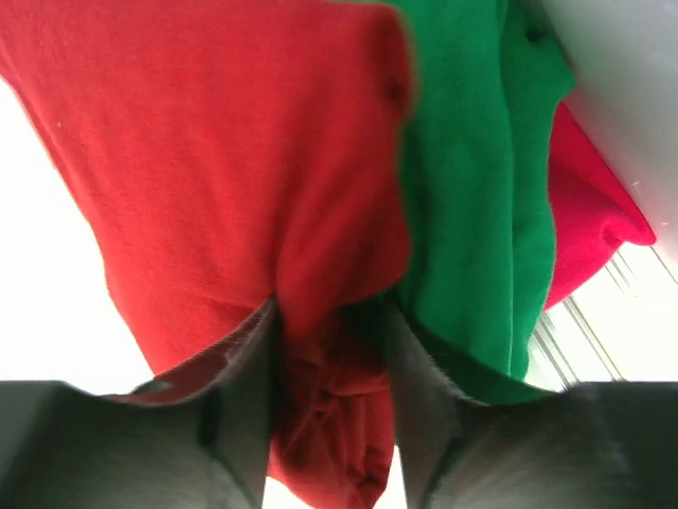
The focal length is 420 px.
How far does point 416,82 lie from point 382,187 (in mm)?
33

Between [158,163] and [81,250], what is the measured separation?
0.224 metres

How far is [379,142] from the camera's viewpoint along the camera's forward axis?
0.125 metres

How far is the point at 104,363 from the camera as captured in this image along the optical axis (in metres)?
0.320

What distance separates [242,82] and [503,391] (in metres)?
0.115

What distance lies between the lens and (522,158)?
0.138 m

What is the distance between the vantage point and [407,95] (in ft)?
0.415

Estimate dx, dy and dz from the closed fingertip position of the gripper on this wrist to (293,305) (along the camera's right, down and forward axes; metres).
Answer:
(-0.012, -0.005, -0.018)

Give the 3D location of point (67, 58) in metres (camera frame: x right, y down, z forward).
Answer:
(-0.102, -0.074, 0.154)

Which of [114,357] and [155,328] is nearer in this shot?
[155,328]

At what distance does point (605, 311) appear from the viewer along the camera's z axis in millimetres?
177

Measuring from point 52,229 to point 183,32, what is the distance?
285 mm

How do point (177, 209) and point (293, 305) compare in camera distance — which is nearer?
point (293, 305)

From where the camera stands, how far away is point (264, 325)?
0.399 ft

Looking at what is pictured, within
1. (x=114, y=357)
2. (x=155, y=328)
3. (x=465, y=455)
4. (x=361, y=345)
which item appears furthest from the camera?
(x=114, y=357)

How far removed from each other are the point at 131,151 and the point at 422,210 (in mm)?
109

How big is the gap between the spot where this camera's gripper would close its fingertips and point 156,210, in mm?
77

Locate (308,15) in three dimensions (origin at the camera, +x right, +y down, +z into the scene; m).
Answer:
(-0.008, -0.070, 0.120)

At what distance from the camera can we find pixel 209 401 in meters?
0.071

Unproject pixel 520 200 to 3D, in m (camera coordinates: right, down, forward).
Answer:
(0.062, -0.018, 0.139)

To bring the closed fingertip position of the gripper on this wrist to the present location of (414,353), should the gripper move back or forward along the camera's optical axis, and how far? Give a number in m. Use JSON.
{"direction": "back", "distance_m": 0.049}

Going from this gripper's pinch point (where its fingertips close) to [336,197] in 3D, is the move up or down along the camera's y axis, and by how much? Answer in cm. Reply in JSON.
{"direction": "up", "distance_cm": 3.8}

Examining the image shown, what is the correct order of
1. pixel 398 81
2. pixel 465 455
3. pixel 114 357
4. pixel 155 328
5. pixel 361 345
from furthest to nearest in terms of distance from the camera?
pixel 114 357, pixel 155 328, pixel 361 345, pixel 398 81, pixel 465 455

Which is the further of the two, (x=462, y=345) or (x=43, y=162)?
(x=43, y=162)

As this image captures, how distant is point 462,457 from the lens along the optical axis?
63mm

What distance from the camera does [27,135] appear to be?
29.9 cm

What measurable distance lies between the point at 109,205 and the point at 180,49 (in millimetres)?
70
